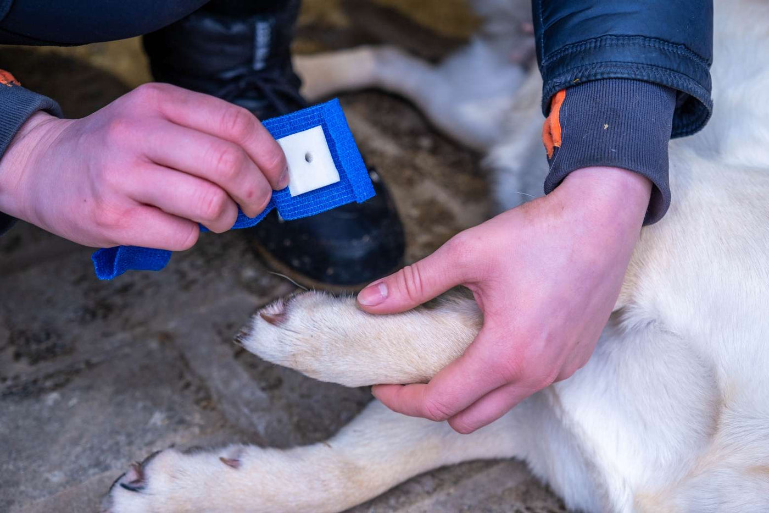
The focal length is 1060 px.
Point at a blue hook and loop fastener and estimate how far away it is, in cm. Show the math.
Position in the image: (280, 199)
Edges: (98, 277), (356, 145)
Size in pixels = sqrt((356 - 98)**2 + (277 - 145)**2) = 290 px
Physical size ~ 17.7 cm
Distance from the camera = focal length * physical size / size in pixels = 1060 * 17.7 / 290 = 64.7 cm
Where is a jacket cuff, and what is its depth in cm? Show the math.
Position in the image: (613, 134)
Edges: (548, 117), (667, 148)
Size in pixels = sqrt((667 - 548)**2 + (148 - 117)**2) = 123 px
Physical size ~ 7.3 cm
Distance from the camera = focal length * physical size / size in pixels = 1060 * 7.3 / 123 = 62.9 cm
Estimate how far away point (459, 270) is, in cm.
62.5
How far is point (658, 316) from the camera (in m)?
0.695
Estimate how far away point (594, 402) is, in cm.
73.2
